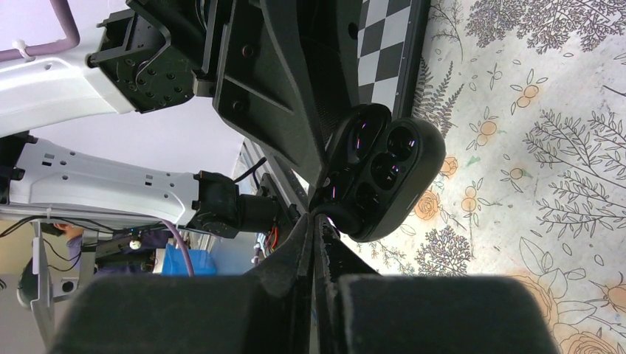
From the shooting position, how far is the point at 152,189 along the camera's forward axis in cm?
41.4

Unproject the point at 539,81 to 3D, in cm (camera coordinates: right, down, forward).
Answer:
(15.4, -6.9, 21.9)

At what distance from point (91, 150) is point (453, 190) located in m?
0.713

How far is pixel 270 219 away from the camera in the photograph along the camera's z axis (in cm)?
52.8

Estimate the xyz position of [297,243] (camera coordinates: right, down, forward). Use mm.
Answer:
(-6, 20, 103)

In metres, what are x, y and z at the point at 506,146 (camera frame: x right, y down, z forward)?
(0.139, -0.025, 0.233)

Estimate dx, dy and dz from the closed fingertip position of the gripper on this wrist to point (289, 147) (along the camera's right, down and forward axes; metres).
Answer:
(-0.012, -0.035, 0.007)

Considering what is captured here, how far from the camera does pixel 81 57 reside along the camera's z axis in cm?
24.6

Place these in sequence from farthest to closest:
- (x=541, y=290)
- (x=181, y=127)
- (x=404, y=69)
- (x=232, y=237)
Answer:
1. (x=181, y=127)
2. (x=232, y=237)
3. (x=404, y=69)
4. (x=541, y=290)

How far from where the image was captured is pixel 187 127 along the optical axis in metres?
0.727

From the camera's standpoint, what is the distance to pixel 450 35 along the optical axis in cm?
29.0

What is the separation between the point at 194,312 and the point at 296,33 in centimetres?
14.2

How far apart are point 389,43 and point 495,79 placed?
0.125 m

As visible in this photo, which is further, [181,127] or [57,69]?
[181,127]

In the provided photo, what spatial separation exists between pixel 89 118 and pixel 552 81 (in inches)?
29.41

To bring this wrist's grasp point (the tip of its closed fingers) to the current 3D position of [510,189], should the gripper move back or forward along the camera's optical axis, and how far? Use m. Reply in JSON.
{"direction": "forward", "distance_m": 0.076}

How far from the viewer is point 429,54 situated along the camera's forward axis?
31.0 cm

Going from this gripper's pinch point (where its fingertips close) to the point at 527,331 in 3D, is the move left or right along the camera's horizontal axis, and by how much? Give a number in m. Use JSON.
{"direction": "right", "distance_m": 0.021}

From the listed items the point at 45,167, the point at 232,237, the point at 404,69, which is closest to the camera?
the point at 404,69

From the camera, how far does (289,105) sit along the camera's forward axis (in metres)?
0.152

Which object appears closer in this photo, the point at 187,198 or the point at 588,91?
the point at 588,91

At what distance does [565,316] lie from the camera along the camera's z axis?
0.187 metres

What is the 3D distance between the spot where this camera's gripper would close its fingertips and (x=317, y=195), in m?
0.011

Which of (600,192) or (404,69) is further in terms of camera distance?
(404,69)

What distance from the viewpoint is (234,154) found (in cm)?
81.9

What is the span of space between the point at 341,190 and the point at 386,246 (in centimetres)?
19.3

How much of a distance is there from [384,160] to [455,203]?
0.152 m
